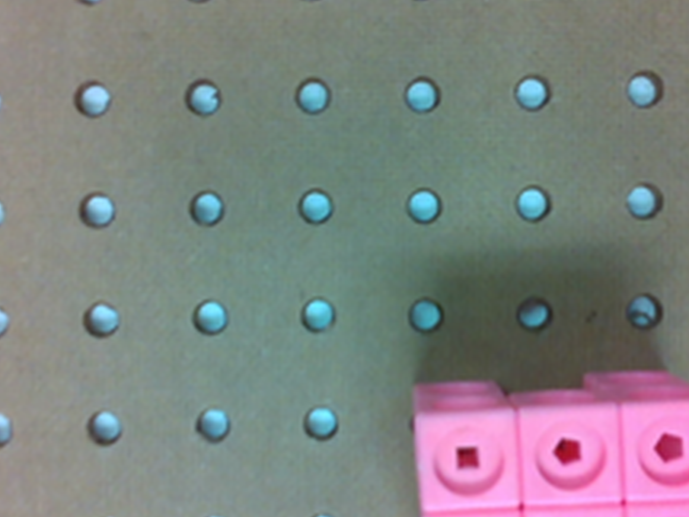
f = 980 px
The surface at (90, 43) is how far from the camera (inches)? 9.1 inches.
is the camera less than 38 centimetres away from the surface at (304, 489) Yes.
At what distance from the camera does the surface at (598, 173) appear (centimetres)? 22.4 centimetres.
